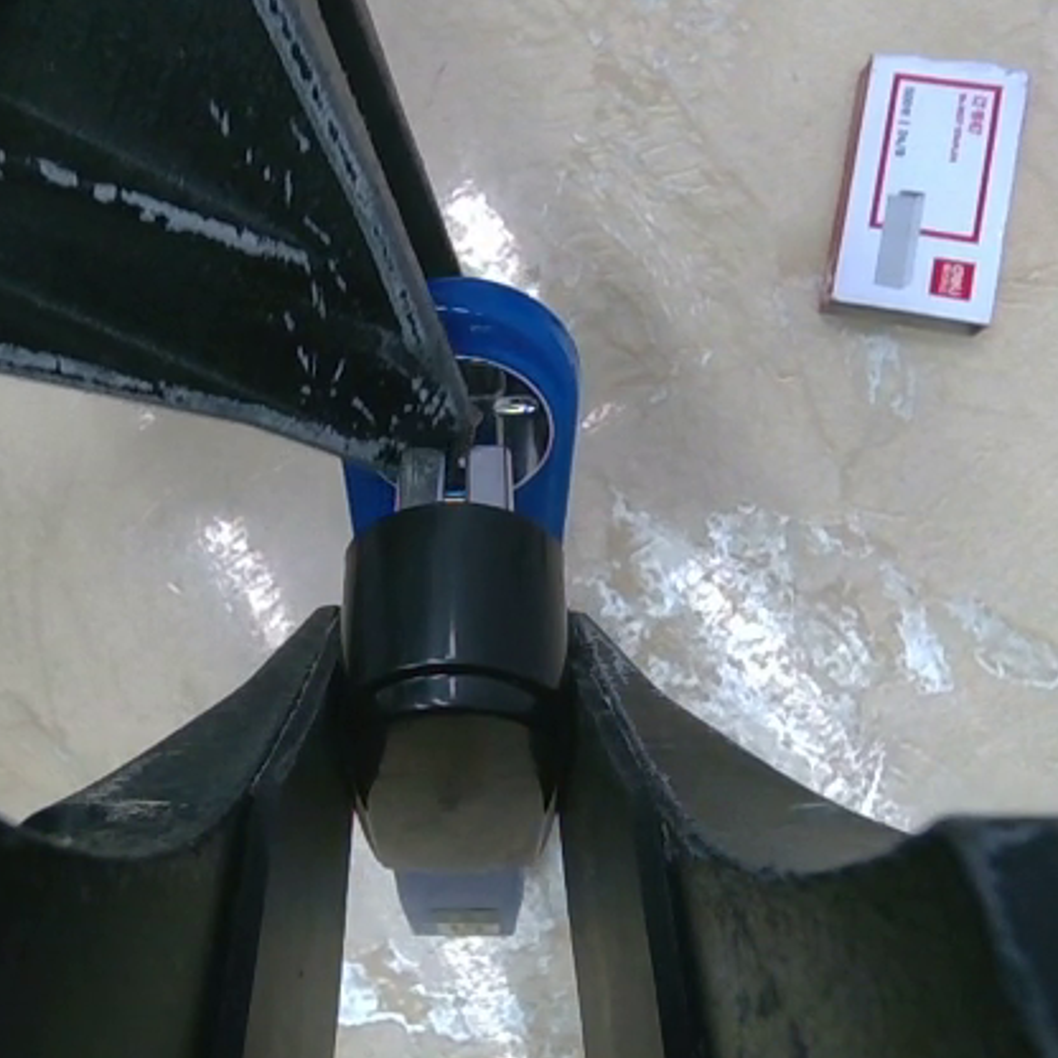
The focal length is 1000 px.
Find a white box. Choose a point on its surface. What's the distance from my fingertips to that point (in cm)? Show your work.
Where the fingertips would meet: at (458, 632), depth ≈ 14.9 cm
White box: at (937, 125), depth ≈ 25.2 cm
Ahead = object depth − fingertip depth = 25.2 − 14.9 = 10.3 cm
Right of the fingertips ≈ 12.1 cm
Down from the fingertips ≈ -11.6 cm
Total distance = √(ahead² + right² + down²) = √(10.3² + 12.1² + (-11.6)²) = 19.7 cm
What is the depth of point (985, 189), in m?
0.25
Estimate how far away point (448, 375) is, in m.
0.13
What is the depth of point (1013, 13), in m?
0.26
